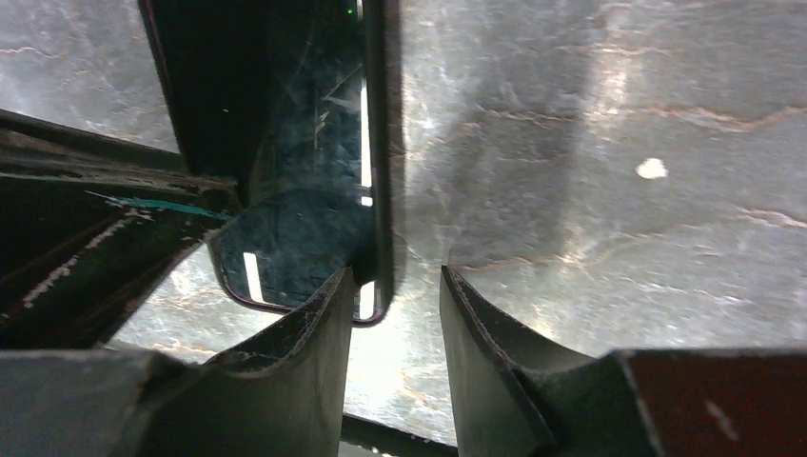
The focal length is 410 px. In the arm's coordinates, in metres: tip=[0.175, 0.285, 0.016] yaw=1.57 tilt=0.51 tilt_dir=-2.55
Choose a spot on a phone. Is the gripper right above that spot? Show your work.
Phone: at (270, 104)
Spot straight below the gripper: (402, 266)
Gap right in the picture ≈ -0.039 m
Gap up in the picture ≈ 0.061 m
Picture right, in the arm's axes = (cos(yaw), sin(yaw)) = (cos(1.57), sin(1.57)) = (0.001, 1.000)
Picture up, in the arm's axes = (-sin(yaw), cos(yaw)) = (-1.000, 0.001)
Move = gap right * picture right + gap up * picture up = -0.039 * (0.001, 1.000) + 0.061 * (-1.000, 0.001) = (-0.061, -0.039) m
New position = tip + move = (0.175, 0.285) + (-0.061, -0.039) = (0.114, 0.246) m
Length of the move = sqrt((-0.061)^2 + (-0.039)^2) = 0.072 m
Lined up (within 0.02 m)? 0.072 >= 0.02, so no
